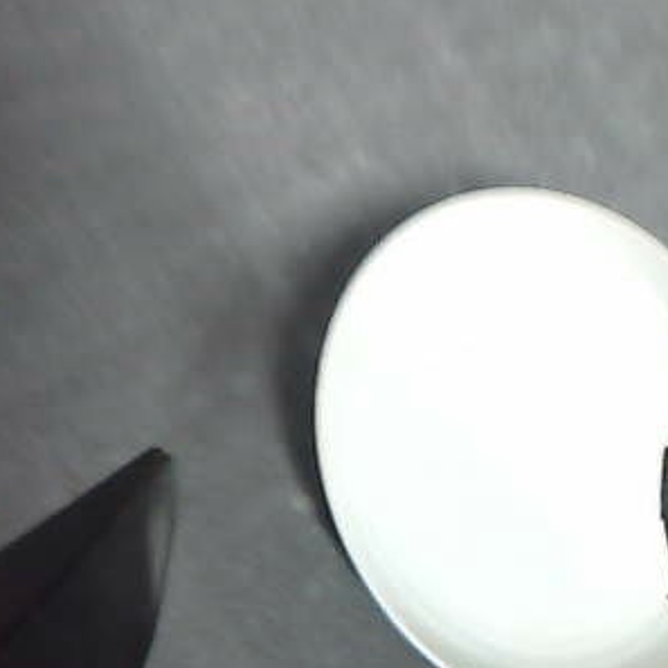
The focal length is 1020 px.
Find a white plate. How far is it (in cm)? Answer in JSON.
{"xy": [522, 349], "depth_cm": 42.9}
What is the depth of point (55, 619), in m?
0.090
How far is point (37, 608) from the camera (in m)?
0.087
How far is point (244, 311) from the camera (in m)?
0.407
